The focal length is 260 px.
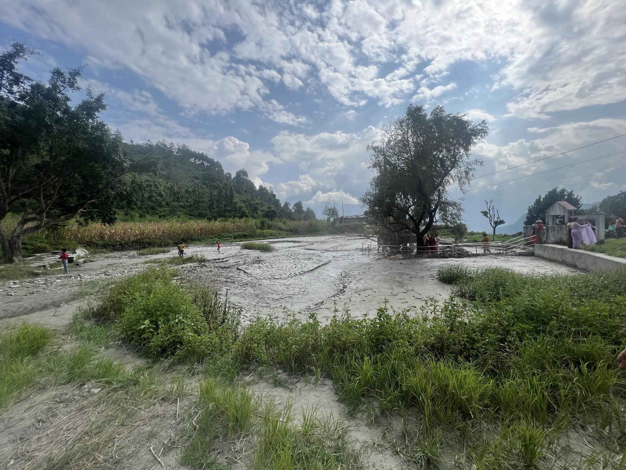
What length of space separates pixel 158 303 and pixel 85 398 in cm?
228

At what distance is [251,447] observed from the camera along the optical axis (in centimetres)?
242

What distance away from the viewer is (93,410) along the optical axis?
2911mm

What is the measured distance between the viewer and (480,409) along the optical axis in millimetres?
2726

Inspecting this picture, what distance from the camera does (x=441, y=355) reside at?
3.70 meters

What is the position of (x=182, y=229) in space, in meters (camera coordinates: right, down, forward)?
(-17.99, -0.73, 36.43)

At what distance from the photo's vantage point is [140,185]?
64.0 ft

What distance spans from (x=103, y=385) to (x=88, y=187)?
1813cm

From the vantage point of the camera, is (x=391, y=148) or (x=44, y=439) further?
(x=391, y=148)

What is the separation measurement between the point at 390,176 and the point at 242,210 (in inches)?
1758

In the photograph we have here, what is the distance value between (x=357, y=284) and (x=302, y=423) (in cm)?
919

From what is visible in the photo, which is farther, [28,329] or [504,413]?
[28,329]

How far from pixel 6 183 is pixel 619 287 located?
25.2 m

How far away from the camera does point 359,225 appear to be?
7132cm

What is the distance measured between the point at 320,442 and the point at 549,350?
2973mm

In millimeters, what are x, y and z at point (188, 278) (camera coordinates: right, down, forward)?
(-5825, 2024, 12373)

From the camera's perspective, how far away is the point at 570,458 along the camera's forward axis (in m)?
2.20

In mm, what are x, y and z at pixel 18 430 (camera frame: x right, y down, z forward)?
(-2974, 1975, 2664)

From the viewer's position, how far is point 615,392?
283cm

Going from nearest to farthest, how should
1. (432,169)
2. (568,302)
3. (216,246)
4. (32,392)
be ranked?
(32,392), (568,302), (432,169), (216,246)

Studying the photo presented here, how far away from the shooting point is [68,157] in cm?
1487

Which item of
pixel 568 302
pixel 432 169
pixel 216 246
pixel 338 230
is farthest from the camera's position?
pixel 338 230

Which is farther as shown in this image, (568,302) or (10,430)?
(568,302)
